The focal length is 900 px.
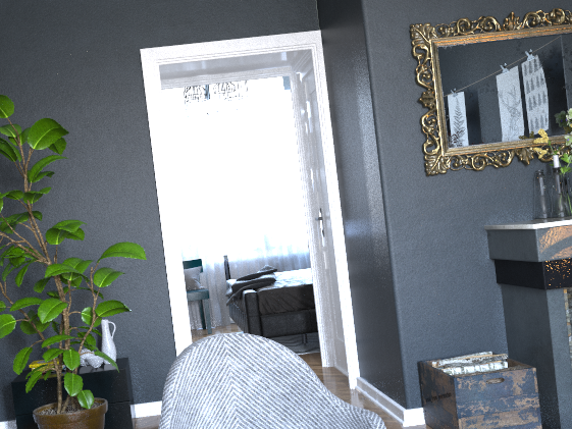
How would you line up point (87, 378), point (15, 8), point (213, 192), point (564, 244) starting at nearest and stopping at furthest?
1. point (564, 244)
2. point (87, 378)
3. point (15, 8)
4. point (213, 192)

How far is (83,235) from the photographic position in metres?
4.74

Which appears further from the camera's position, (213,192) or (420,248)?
(213,192)

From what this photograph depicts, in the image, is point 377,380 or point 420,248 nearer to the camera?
point 420,248

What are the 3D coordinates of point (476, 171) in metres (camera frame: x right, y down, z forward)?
(0.97, -0.22, 4.74)

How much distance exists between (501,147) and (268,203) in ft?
18.8

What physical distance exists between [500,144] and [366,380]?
67.6 inches

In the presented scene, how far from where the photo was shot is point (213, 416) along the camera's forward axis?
8.30 feet

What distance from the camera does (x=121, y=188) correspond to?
560 centimetres

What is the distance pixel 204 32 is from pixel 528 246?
8.32 ft

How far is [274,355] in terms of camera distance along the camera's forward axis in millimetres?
2605

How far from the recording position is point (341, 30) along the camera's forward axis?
5.20 metres

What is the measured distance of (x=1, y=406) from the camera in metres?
5.47

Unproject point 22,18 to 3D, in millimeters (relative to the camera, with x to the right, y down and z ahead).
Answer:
(-1625, -1209, 5544)

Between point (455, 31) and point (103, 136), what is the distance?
222 cm

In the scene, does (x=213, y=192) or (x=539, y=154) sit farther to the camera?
(x=213, y=192)

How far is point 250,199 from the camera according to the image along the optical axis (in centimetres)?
1029

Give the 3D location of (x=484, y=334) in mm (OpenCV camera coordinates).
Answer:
(1022, 623, 4730)

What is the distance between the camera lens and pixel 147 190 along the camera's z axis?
563 centimetres

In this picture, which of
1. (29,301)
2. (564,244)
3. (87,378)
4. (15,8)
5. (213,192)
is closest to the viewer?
(564,244)

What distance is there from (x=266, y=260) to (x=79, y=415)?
238 inches

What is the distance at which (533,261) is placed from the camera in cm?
420

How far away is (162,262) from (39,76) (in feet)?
4.53
